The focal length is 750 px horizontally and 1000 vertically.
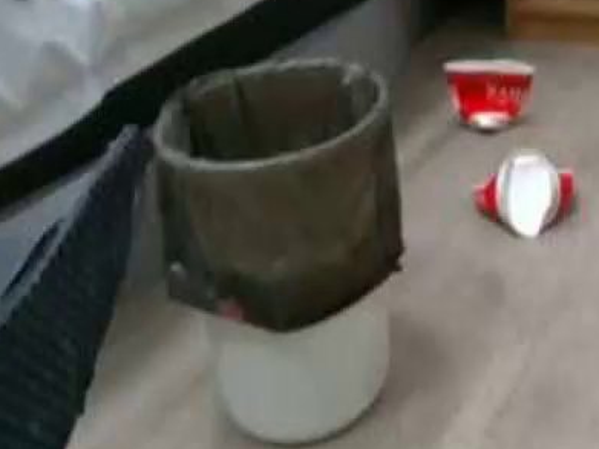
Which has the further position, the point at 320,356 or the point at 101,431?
the point at 101,431

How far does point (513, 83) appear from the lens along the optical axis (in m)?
1.321

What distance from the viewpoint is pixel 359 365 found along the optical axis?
2.633 feet

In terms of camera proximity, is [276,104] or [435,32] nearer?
[276,104]

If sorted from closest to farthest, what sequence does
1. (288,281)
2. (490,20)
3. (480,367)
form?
(288,281) < (480,367) < (490,20)

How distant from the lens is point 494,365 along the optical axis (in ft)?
2.783

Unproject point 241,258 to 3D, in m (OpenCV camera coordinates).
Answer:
(-0.052, 0.024, 0.730)

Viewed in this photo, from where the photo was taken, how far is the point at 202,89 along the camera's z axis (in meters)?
0.875

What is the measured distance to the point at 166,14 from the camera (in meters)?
1.006

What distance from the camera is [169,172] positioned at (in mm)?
733

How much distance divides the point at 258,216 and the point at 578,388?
1.241ft

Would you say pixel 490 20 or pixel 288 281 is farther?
pixel 490 20

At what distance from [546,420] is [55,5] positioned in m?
0.635

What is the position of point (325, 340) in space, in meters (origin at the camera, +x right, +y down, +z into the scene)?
(0.030, 0.088, 0.768)

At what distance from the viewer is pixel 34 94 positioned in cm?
87.8

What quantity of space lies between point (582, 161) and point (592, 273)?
0.963 ft

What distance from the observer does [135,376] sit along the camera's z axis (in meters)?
0.961

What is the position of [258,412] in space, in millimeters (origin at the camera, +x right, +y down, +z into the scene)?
(-39, 148, 809)

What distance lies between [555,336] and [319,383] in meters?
0.296

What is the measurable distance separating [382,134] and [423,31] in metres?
1.117

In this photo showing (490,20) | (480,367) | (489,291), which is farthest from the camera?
(490,20)

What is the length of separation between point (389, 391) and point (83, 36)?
1.528 feet

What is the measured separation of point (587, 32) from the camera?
5.273 feet
